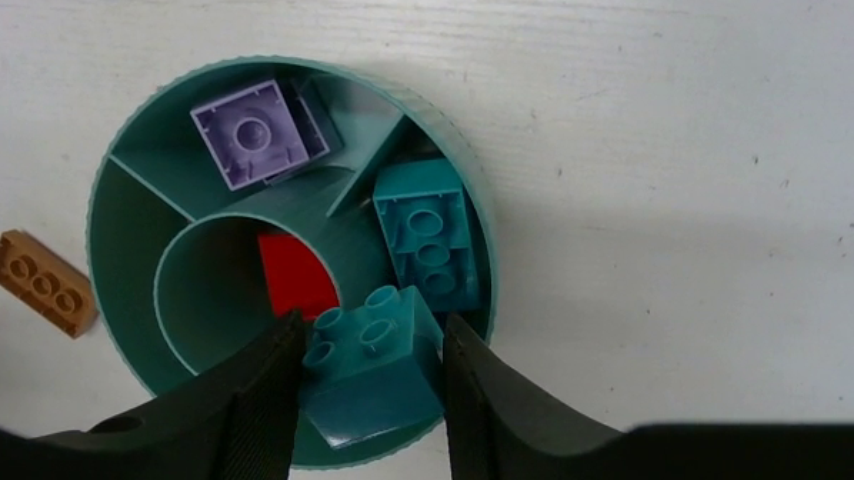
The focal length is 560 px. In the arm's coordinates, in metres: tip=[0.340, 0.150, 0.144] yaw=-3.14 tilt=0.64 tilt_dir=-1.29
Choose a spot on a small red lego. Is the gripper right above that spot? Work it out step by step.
Small red lego: at (300, 283)
Going straight down, the gripper lands at: (373, 324)
Offset right in the picture: about -0.039 m
Offset up in the picture: about -0.005 m (measured parallel to the ground, though from here the point appears above the landing spot)
Picture right, in the arm's axes = (cos(yaw), sin(yaw)) = (cos(-3.14), sin(-3.14)) = (-1.000, -0.002)
Picture up, in the arm's axes = (-sin(yaw), cos(yaw)) = (0.002, -1.000)
Move = offset right * picture right + offset up * picture up = -0.039 * (-1.000, -0.002) + (-0.005) * (0.002, -1.000) = (0.039, 0.005) m
New position = tip + move = (0.340, 0.150) + (0.039, 0.005) = (0.379, 0.155) m
Distance to move = sqrt(0.039^2 + 0.005^2) = 0.039 m
Lined up (within 0.02 m)? 0.039 >= 0.02, so no
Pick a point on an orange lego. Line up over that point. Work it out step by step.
Orange lego: at (23, 267)
Going straight down, the gripper lands at: (373, 324)
Offset right in the picture: about -0.239 m
Offset up in the picture: about -0.035 m (measured parallel to the ground, though from here the point appears above the landing spot)
Picture right, in the arm's axes = (cos(yaw), sin(yaw)) = (cos(-3.14), sin(-3.14)) = (-1.000, -0.002)
Picture up, in the arm's axes = (-sin(yaw), cos(yaw)) = (0.002, -1.000)
Move = offset right * picture right + offset up * picture up = -0.239 * (-1.000, -0.002) + (-0.035) * (0.002, -1.000) = (0.239, 0.035) m
New position = tip + move = (0.340, 0.150) + (0.239, 0.035) = (0.579, 0.185) m
Distance to move = sqrt(0.239^2 + 0.035^2) = 0.242 m
Already lined up (within 0.02 m)? 0.242 >= 0.02, so no
